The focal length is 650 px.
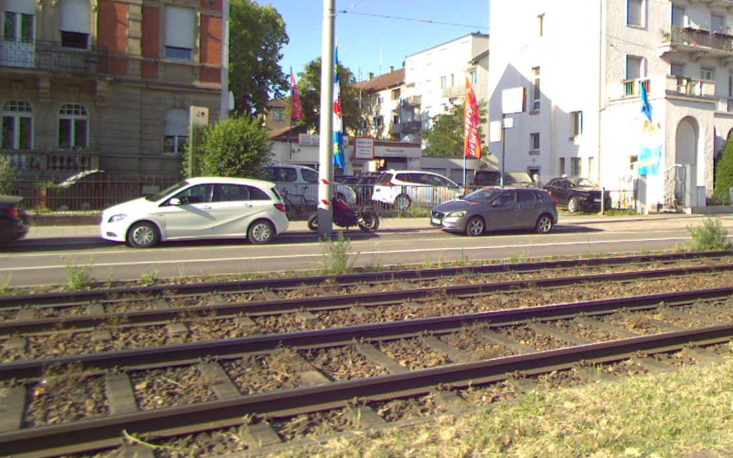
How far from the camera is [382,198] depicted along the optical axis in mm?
23772

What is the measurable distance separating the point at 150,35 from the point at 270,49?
126 feet

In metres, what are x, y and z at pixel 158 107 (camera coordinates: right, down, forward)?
(-7.95, -4.55, 26.08)

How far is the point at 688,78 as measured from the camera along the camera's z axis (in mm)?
33943

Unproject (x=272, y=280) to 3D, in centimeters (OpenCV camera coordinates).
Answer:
(-125, 65, 914)

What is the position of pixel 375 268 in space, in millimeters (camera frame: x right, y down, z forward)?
(159, 558, 9677)

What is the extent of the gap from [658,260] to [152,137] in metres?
20.3

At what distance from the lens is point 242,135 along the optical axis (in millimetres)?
21159

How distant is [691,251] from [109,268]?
10567 millimetres

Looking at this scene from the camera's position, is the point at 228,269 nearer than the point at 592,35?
Yes

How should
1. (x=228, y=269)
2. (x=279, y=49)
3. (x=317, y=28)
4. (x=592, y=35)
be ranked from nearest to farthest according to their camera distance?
(x=228, y=269)
(x=317, y=28)
(x=592, y=35)
(x=279, y=49)

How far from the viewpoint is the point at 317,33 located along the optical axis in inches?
721

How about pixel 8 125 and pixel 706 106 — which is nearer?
pixel 8 125

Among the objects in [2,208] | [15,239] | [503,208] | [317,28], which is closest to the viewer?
[2,208]

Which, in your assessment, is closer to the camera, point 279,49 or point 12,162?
point 12,162

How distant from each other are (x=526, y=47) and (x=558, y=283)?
34742 millimetres

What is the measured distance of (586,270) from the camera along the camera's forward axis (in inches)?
364

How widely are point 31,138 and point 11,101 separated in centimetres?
558

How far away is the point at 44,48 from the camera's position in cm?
2421

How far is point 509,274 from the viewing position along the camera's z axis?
9928mm

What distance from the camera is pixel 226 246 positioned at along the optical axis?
1520 cm

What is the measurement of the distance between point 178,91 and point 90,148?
4.17 metres

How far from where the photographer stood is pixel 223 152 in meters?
20.9
